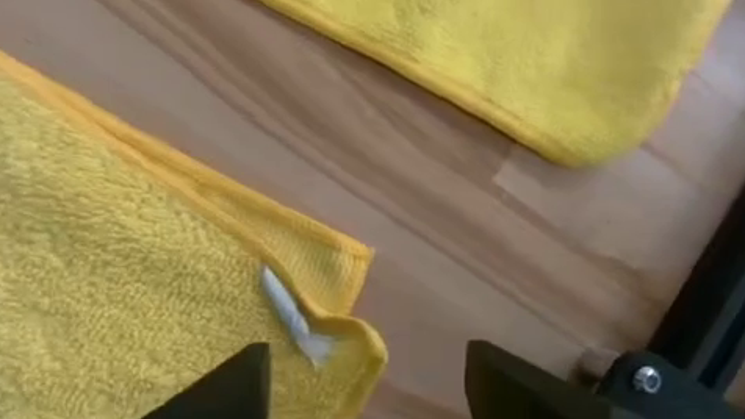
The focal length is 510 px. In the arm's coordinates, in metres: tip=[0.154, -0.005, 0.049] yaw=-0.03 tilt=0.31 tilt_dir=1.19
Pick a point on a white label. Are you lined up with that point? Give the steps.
White label: pixel (291, 313)
Going straight down, the gripper lands at: (332, 319)
Gap right in the picture ≈ -0.014 m
Gap up in the picture ≈ 0.003 m
Picture right, in the arm's axes = (cos(yaw), sin(yaw)) = (cos(-0.03), sin(-0.03)) = (1.000, -0.030)
Picture up, in the arm's axes = (-sin(yaw), cos(yaw)) = (0.030, 1.000)
Move = gap right × picture right + gap up × picture up = -0.014 × (1.000, -0.030) + 0.003 × (0.030, 1.000) = (-0.014, 0.003) m
Goal = tip + move = (0.154, -0.005) + (-0.014, 0.003) = (0.140, -0.002) m
Length of the move = √((-0.014)² + 0.003²) = 0.014 m
Lined up (within 0.02 m)? 0.014 < 0.02, so yes
